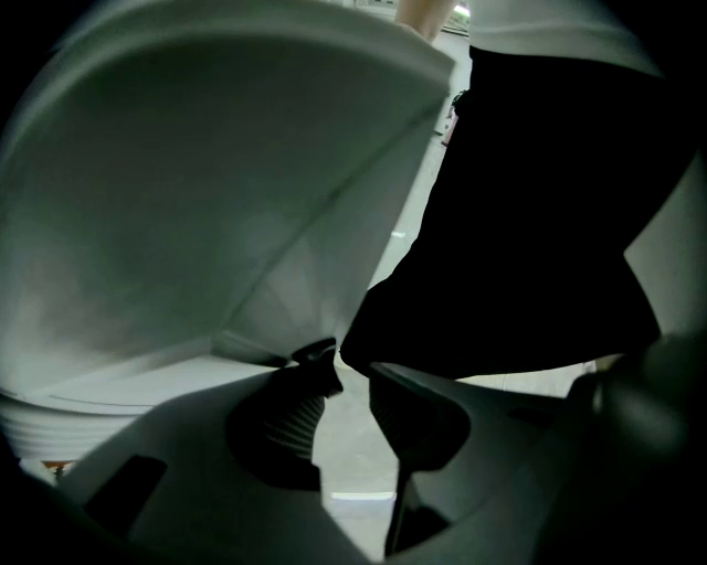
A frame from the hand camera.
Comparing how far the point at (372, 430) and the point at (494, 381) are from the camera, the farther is the point at (494, 381).
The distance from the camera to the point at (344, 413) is 19.4 inches.
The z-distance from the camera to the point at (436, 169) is 62.1 inches.
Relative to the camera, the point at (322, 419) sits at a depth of 18.5 inches.
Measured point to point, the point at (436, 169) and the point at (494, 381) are 81.2 inches apart.
